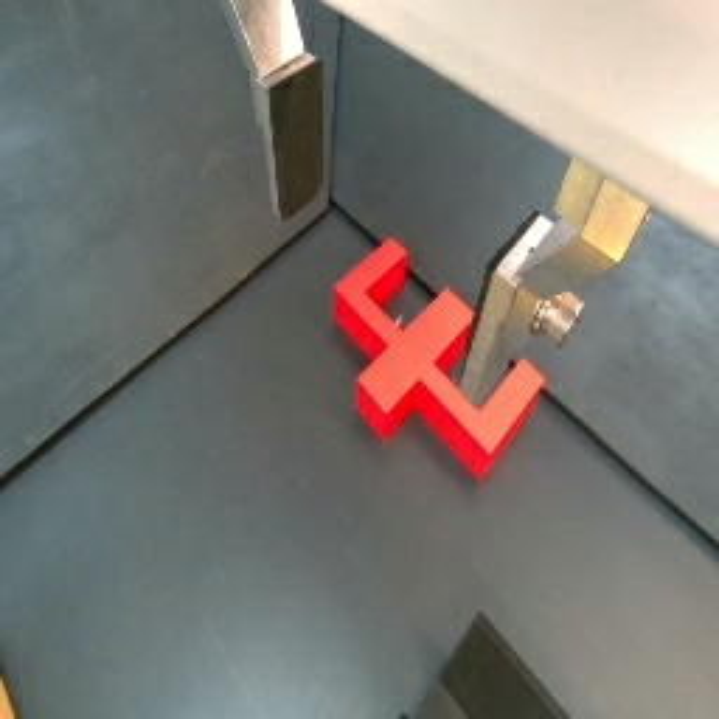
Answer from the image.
the depth at the dark floor at pixel x=200, y=537 (cm)? Tell me briefly.
=> About 29.3 centimetres.
What's the camera's distance to the spot at x=613, y=554 (cm)? Tell me briefly.
=> About 28.8 centimetres.
So how far away from us is the spot at x=60, y=405 in this picture (cm)? Tell me briefly.
=> About 32.0 centimetres from the camera.
Which is the closer of the two, the spot at x=481, y=546 or the spot at x=139, y=228? Tell me briefly.
=> Looks like the spot at x=481, y=546.
